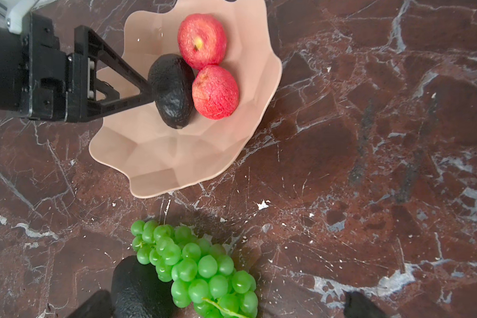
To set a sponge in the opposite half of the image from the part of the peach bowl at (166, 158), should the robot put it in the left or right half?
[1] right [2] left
1
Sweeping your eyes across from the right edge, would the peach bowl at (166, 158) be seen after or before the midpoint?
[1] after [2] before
1
